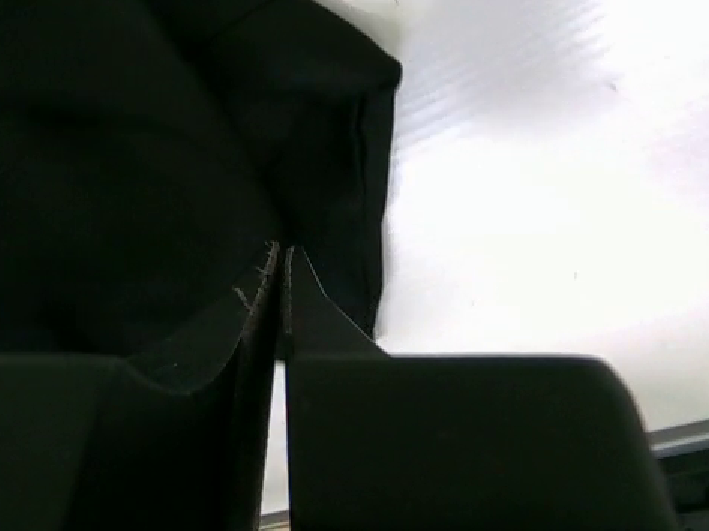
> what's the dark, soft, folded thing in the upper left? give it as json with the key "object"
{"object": "fabric"}
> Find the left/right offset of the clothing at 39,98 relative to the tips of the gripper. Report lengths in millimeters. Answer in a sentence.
I need to move sideways to line up with the clothing at 39,98, and the move is 92 mm left.
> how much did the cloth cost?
can't tell from the photo
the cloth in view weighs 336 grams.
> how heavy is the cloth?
the cloth weighs 336 grams.
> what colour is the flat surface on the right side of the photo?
white
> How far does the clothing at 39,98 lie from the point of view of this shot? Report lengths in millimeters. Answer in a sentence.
In this image, the depth of the clothing at 39,98 is roughly 213 mm.
